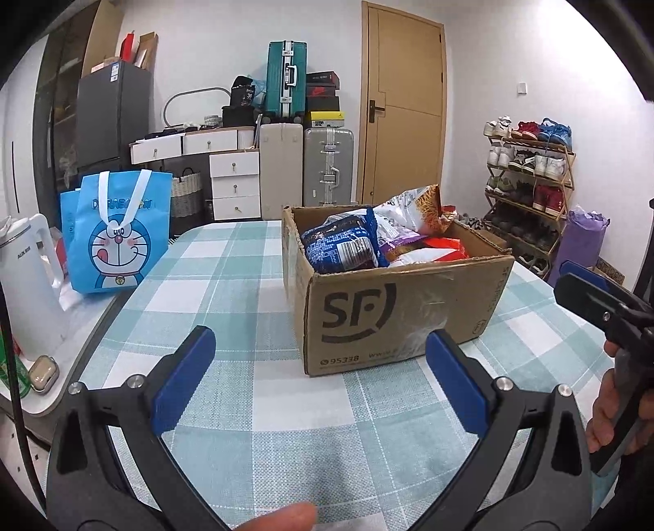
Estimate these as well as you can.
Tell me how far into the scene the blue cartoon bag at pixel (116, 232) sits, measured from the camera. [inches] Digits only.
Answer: 18
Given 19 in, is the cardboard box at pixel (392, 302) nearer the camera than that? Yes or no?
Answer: Yes
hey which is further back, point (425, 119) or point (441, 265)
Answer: point (425, 119)
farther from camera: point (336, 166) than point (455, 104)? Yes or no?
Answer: No
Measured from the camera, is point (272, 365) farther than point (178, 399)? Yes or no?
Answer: Yes
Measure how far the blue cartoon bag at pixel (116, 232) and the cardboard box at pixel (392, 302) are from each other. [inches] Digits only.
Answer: 24
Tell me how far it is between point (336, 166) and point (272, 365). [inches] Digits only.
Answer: 90
